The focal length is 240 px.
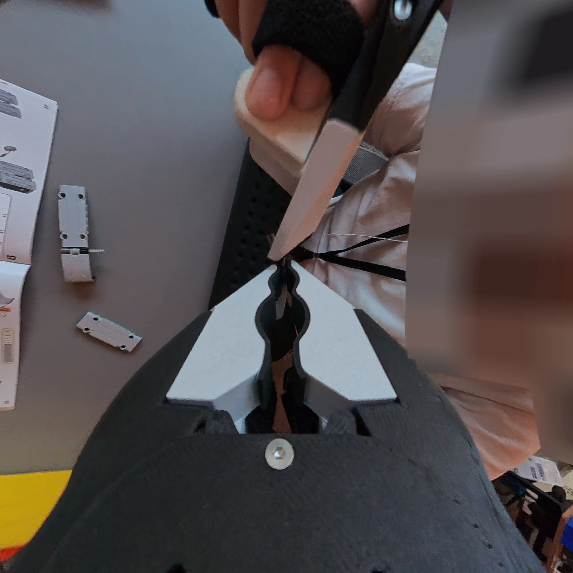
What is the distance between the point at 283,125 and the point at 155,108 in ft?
1.013

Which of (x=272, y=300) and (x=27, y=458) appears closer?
(x=272, y=300)

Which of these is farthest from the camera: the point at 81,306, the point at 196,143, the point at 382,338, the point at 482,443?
the point at 196,143

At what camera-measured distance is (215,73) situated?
0.333 meters

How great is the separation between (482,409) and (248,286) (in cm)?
31.2

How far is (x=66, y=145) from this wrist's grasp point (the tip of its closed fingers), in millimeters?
319

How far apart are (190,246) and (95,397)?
0.811 ft

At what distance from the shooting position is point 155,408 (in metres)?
0.063

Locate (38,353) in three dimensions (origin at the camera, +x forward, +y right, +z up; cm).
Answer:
(29.8, -30.7, -8.3)

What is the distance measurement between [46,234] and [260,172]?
280mm

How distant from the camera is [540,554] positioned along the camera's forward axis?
2593 millimetres

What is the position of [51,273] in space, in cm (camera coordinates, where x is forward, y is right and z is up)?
(29.0, -28.4, 1.6)

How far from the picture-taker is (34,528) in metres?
0.252

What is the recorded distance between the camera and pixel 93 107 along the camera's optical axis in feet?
0.927

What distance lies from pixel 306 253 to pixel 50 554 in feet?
1.335

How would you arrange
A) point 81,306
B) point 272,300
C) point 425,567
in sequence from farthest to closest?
1. point 81,306
2. point 272,300
3. point 425,567

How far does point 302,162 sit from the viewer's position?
10.6cm

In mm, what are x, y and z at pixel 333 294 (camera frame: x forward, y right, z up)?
(105, 21, -3)

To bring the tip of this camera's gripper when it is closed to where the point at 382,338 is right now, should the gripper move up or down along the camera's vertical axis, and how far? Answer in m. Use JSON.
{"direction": "down", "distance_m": 0.032}

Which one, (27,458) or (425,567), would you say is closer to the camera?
(425,567)

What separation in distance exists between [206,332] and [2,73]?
386 millimetres

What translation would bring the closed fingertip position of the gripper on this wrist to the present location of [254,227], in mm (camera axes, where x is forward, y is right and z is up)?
(224, -50, 78)

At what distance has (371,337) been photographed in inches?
3.27

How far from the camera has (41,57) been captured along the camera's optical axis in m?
0.256

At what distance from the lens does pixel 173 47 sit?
0.307m

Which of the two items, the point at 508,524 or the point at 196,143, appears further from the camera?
the point at 196,143

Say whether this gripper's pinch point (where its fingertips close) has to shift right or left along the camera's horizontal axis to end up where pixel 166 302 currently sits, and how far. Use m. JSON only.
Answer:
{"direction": "left", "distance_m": 0.177}
